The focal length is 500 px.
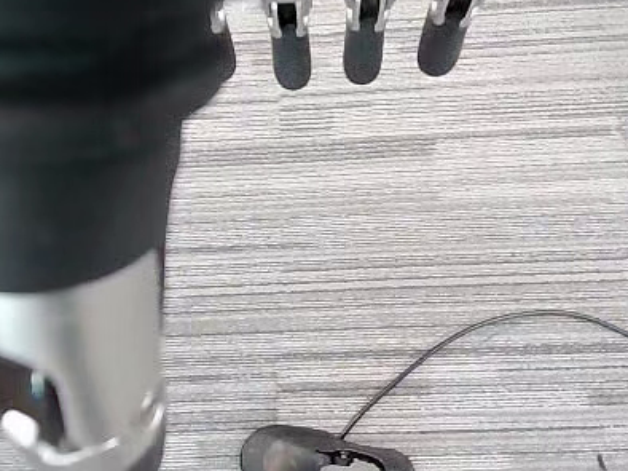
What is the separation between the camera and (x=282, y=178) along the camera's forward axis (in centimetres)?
56.5

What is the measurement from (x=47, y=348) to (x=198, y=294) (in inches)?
18.46

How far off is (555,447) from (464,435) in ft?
0.27

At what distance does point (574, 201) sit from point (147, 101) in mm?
579

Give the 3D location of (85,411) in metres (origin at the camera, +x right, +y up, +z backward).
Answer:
(-0.035, -0.027, -0.076)

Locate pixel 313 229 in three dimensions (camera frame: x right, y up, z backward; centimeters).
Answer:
(-0.1, 0.7, -54.9)

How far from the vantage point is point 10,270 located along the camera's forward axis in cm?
6.1

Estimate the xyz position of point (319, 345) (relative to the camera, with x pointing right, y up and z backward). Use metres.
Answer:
(0.005, -0.111, -0.518)

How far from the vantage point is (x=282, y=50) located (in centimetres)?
17.0

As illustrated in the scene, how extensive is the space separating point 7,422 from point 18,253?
0.03 metres

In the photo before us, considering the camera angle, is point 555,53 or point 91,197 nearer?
point 91,197

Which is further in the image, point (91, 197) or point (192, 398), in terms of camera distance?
point (192, 398)

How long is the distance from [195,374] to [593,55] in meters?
0.57

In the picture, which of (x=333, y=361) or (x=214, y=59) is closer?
(x=214, y=59)

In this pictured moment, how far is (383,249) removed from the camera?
54.4cm

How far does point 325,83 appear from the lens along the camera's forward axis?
59.8 cm

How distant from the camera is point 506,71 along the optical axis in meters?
0.60

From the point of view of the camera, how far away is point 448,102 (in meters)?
0.59

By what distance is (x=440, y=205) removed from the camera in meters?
0.56

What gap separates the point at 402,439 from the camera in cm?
49.8

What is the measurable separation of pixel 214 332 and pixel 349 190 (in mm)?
212
